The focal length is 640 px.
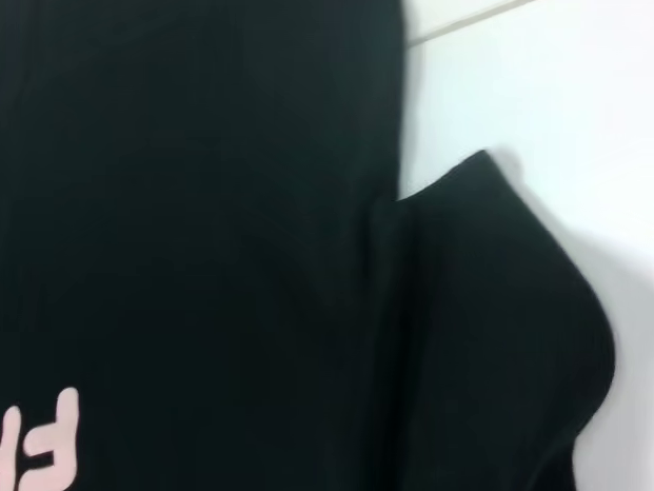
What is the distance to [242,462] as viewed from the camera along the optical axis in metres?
0.25

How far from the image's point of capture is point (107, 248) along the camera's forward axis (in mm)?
343

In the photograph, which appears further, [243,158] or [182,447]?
[243,158]

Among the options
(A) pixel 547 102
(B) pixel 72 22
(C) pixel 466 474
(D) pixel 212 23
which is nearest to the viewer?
(C) pixel 466 474

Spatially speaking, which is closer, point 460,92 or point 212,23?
point 460,92

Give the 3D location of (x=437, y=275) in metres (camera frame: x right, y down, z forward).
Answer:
(0.042, 0.011, 0.242)

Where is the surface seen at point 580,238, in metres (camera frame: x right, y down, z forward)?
(0.090, -0.002, 0.226)

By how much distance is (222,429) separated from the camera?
0.26m

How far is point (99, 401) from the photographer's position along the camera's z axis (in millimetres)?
298

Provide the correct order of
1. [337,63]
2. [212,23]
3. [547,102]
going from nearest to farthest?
[547,102] < [337,63] < [212,23]

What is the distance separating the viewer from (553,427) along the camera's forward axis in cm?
20.2

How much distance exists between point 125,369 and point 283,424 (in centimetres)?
9.3

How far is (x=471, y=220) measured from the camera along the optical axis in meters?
0.25

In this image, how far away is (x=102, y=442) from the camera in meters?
0.29

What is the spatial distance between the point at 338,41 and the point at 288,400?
0.600 ft

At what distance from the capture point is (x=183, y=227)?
32.3cm

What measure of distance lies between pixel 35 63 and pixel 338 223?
0.31m

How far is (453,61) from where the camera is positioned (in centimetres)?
28.7

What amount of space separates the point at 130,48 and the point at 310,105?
0.539ft

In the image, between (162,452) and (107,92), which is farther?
(107,92)

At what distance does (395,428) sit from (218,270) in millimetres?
118

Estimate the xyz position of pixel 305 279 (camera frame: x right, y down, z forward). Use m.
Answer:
(-0.009, 0.015, 0.272)

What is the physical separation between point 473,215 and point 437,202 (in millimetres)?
17
